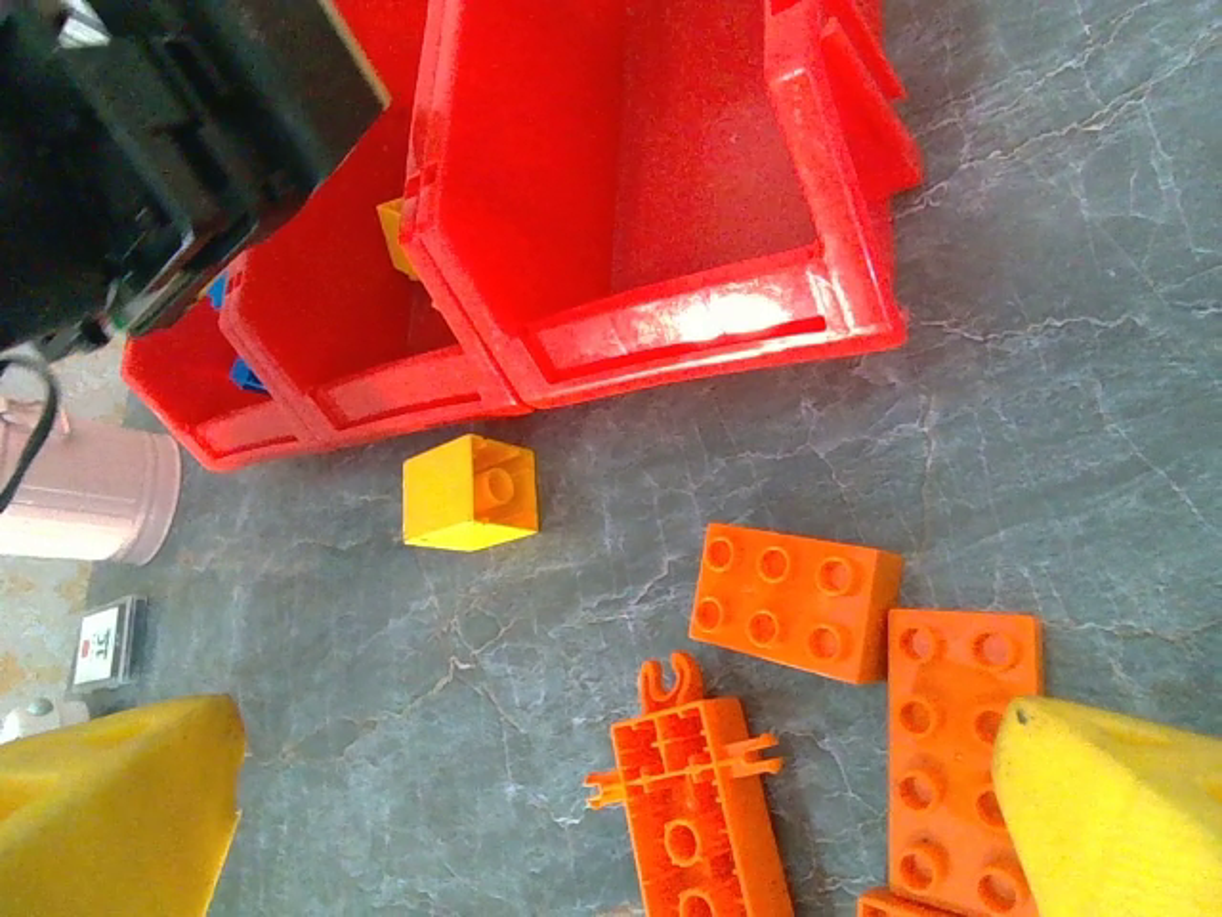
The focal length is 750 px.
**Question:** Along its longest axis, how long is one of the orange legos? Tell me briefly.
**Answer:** About 1.9 inches, I think.

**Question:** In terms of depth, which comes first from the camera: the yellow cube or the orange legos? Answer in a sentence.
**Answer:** The orange legos is nearer.

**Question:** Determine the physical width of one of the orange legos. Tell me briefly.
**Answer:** Around 1.3 inches across.

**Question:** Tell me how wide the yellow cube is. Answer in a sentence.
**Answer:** That'd be about 1.9 inches.

